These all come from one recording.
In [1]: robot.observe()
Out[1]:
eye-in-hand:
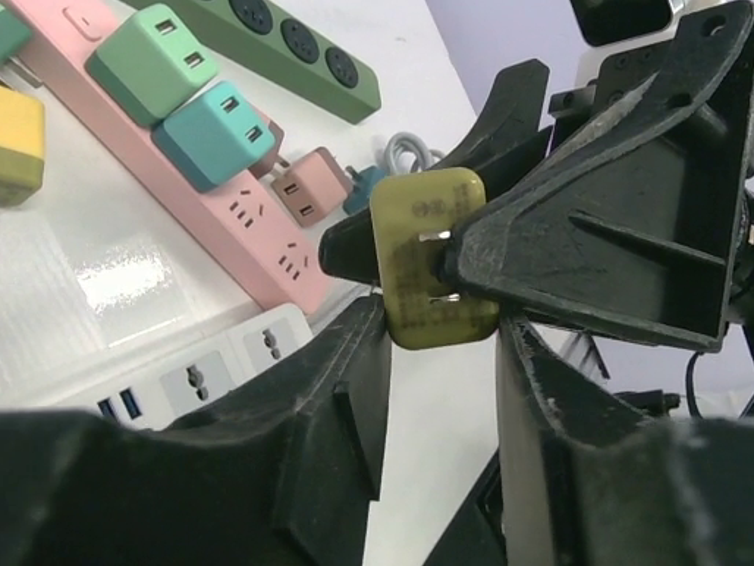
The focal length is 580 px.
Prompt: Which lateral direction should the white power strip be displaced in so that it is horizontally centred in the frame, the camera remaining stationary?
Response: Right

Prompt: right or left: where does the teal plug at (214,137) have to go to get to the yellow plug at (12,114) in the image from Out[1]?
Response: Left

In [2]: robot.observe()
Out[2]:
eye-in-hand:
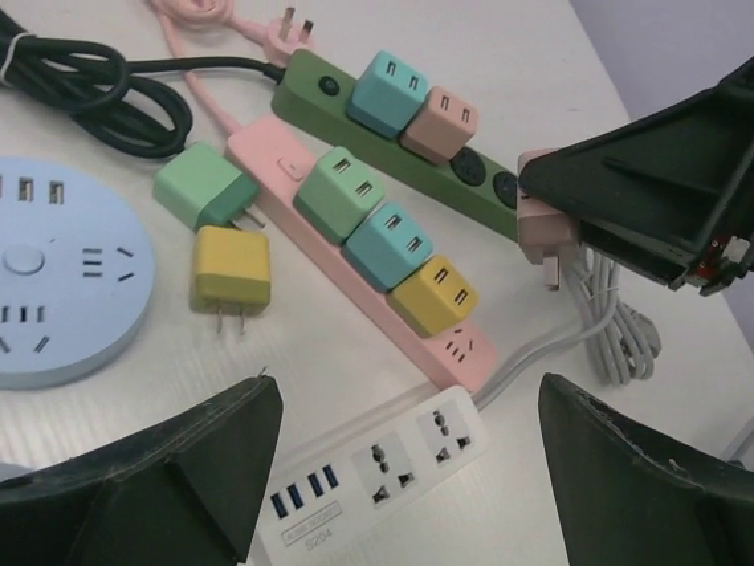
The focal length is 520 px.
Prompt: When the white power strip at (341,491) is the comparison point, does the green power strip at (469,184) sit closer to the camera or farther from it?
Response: Farther

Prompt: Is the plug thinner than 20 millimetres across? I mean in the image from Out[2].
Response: Nope

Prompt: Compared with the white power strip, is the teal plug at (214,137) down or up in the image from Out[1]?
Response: Up

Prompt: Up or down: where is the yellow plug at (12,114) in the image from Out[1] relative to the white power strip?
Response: Up

